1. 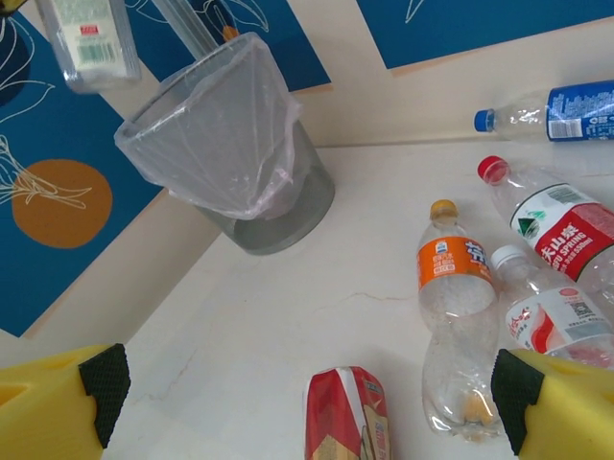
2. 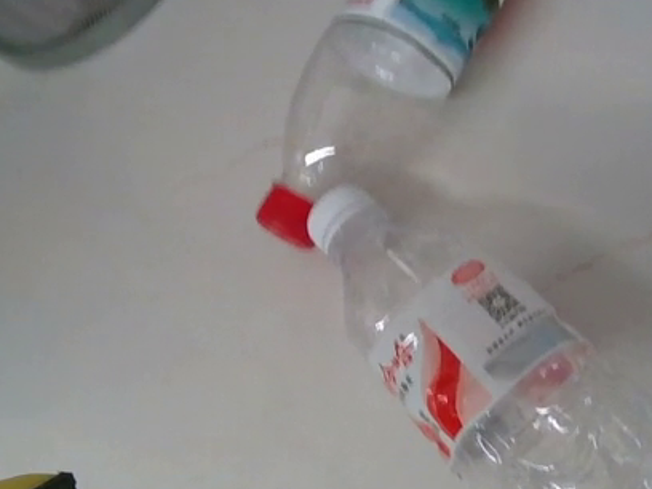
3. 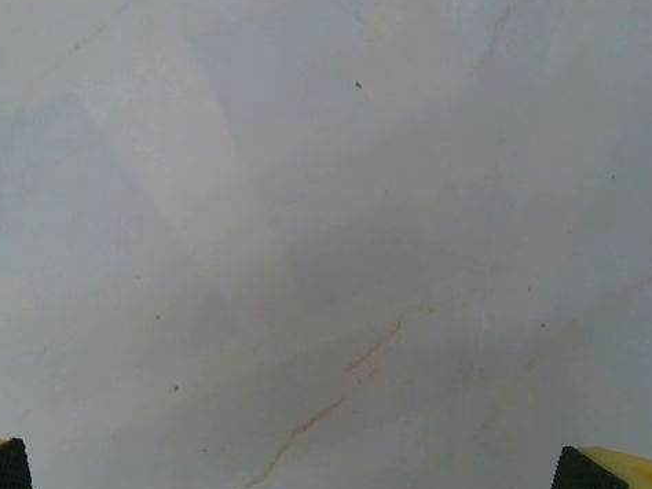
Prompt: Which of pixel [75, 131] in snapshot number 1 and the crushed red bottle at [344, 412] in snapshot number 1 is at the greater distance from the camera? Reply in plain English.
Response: Pixel [75, 131] in snapshot number 1, by depth.

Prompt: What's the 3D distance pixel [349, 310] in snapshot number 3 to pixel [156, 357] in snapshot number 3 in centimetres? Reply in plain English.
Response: Approximately 7.7 centimeters.

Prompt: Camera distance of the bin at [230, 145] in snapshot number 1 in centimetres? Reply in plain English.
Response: Roughly 49.5 centimeters from the viewpoint.

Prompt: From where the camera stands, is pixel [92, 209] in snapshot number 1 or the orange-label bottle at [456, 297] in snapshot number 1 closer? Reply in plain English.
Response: The orange-label bottle at [456, 297] in snapshot number 1 is in front.

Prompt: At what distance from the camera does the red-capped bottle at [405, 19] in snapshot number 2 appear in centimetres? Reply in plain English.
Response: Its depth is about 28.5 centimeters.

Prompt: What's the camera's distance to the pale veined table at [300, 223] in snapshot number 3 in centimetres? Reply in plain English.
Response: 22.9 centimeters, roughly.

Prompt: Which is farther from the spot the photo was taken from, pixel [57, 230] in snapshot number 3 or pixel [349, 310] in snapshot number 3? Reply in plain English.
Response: Looks like pixel [57, 230] in snapshot number 3.

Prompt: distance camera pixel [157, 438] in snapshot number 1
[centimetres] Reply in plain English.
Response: Roughly 49.8 centimeters from the viewpoint.

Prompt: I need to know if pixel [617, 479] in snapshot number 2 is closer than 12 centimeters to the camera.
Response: Nope

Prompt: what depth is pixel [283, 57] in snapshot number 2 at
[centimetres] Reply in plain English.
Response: 38.6 centimeters from the camera.

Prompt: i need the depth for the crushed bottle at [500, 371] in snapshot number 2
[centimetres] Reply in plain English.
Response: 19.6 centimeters or so.

